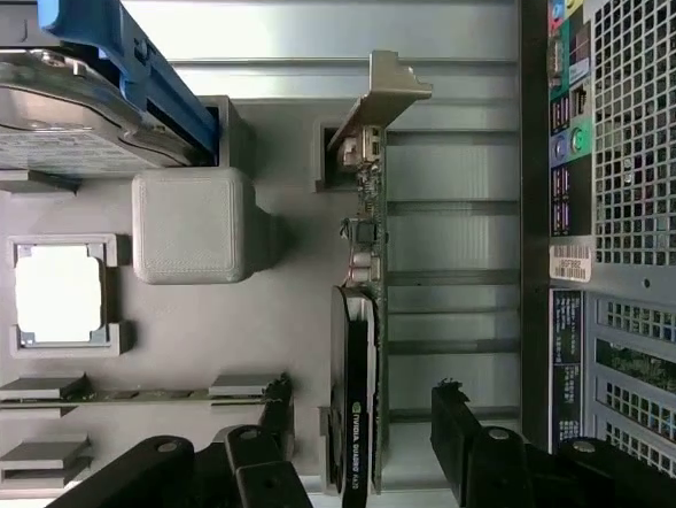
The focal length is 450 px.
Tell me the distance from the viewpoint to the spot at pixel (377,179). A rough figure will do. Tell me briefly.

Roughly 18 cm from the viewpoint.

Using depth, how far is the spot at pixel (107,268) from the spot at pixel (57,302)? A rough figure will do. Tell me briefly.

Approximately 3 cm.

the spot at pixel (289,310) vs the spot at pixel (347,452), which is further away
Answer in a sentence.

I think the spot at pixel (289,310).

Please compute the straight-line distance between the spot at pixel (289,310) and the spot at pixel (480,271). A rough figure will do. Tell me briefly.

Looks like 11 cm.

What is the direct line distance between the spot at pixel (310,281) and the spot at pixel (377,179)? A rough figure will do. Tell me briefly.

9 cm

